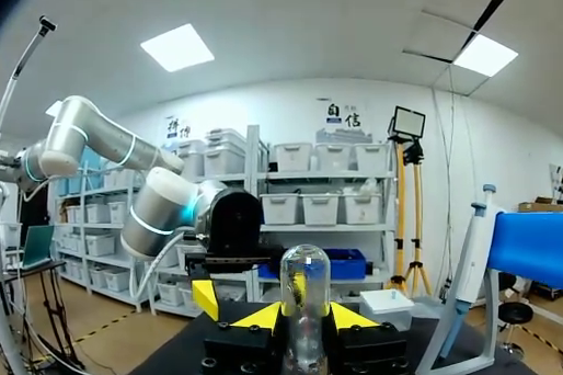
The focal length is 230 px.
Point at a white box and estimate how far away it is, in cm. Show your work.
Pixel: (320, 206)
Edges: (303, 209), (337, 209)
Size in pixels = 337 - 303 = 34 px
Real size ≈ 25.3 cm
Depth = focal length * real size / size in pixels = 230 * 25.3 / 34 = 171.1 cm
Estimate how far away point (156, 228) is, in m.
0.353
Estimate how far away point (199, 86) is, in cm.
228.2
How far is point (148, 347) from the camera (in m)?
1.319
